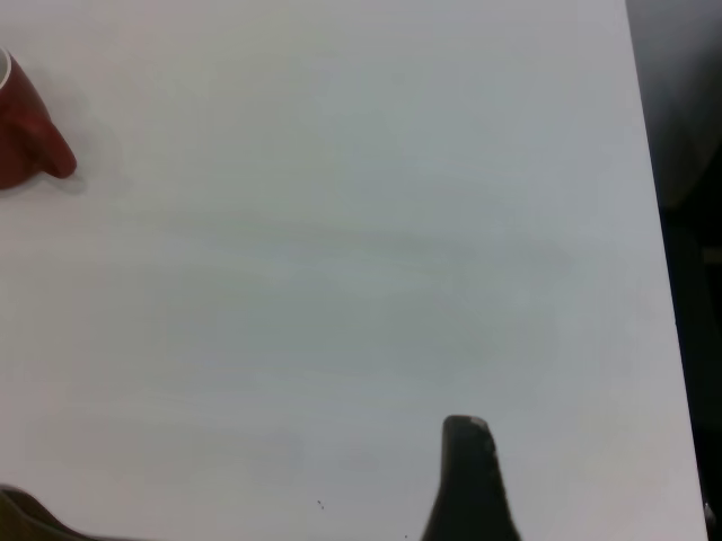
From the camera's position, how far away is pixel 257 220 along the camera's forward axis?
546 mm

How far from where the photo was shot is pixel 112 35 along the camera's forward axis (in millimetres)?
635

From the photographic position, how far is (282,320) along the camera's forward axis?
0.505 metres

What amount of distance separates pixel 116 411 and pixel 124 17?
384 millimetres

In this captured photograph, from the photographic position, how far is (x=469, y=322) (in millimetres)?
512

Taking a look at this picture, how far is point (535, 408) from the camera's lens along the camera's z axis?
48.3cm

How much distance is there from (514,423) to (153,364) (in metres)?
0.255

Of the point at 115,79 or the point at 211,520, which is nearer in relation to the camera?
the point at 211,520

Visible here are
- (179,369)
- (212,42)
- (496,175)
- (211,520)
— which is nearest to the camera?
(211,520)

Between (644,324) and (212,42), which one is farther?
(212,42)

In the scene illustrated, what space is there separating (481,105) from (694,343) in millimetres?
402

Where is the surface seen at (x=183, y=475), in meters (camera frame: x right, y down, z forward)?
(-0.111, 0.129, 0.448)

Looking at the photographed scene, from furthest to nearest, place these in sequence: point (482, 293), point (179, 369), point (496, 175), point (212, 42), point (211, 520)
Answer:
point (212, 42), point (496, 175), point (482, 293), point (179, 369), point (211, 520)

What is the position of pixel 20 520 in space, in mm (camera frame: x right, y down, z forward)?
(-207, 152, 430)

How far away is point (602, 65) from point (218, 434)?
48.3 cm

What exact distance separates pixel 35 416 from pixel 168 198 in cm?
19.1

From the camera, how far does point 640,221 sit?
56.6 cm

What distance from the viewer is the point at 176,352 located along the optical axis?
489 millimetres

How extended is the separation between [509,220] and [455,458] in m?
0.471

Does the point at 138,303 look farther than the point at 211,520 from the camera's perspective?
Yes

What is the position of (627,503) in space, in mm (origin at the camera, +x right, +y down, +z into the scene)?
(179, 149, 455)

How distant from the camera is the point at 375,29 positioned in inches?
25.90

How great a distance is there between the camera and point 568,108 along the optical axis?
621 mm
